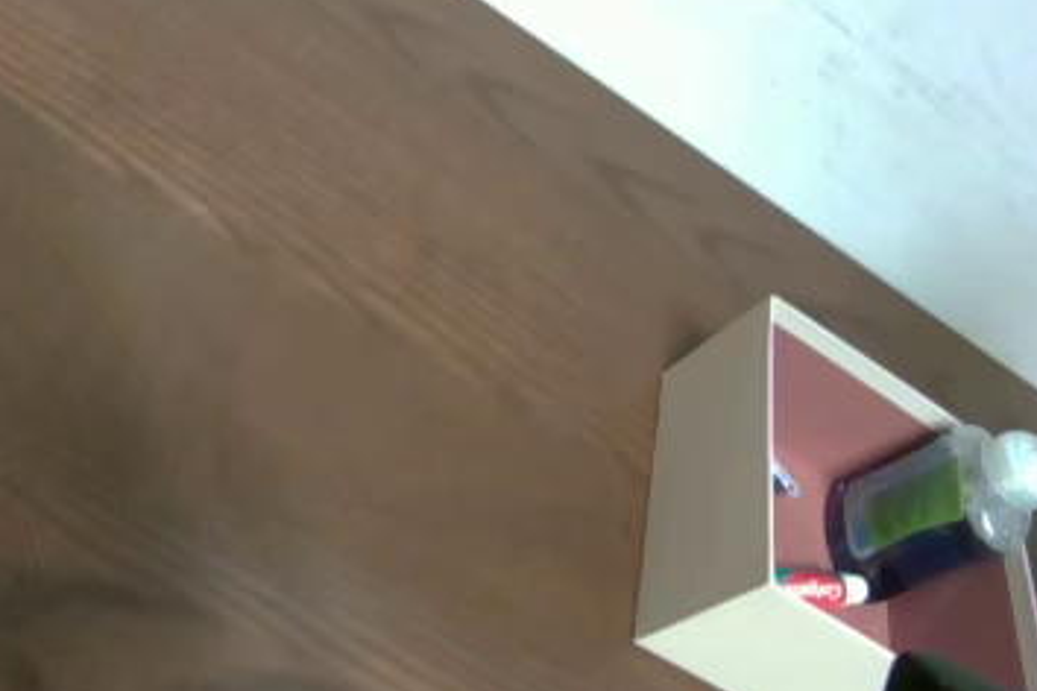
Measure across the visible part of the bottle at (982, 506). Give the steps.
Actual size ≈ 7.0 cm
Endpoints: (948, 432), (1003, 552)
Size in the image = √((1003 − 948)² + (552 − 432)²) = 132 px
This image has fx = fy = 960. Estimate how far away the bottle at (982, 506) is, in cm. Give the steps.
Distance from the camera = focal length × actual size ÷ size in the image = 960 × 7.0 ÷ 132 = 50.9 cm
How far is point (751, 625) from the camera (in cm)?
43.8
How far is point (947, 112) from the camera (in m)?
0.689
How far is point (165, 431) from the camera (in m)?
0.409
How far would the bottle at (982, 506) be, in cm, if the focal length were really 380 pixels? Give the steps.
Distance from the camera = focal length × actual size ÷ size in the image = 380 × 7.0 ÷ 132 = 20.2 cm
